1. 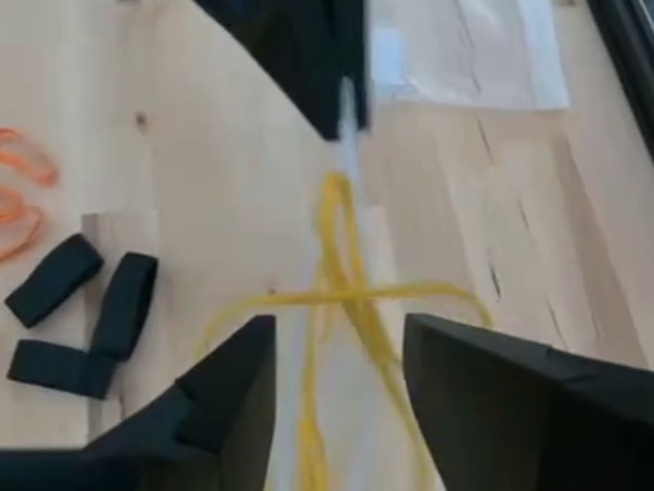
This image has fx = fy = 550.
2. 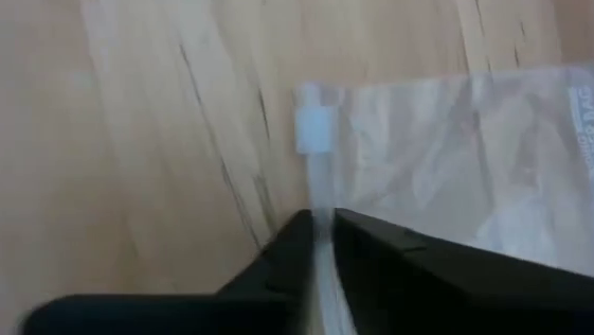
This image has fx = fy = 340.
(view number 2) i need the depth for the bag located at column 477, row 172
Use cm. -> roughly 13.1 cm
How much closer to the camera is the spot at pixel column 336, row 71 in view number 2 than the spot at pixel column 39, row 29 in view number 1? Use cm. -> 22.8 cm
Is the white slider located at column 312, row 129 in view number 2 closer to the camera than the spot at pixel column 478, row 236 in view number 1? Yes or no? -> yes
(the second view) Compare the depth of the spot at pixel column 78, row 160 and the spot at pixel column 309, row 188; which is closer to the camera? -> the spot at pixel column 78, row 160
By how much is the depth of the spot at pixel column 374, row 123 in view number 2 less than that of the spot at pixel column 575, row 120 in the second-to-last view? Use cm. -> 25.3 cm
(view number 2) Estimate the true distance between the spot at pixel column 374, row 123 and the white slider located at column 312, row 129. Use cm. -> roughly 2.3 cm
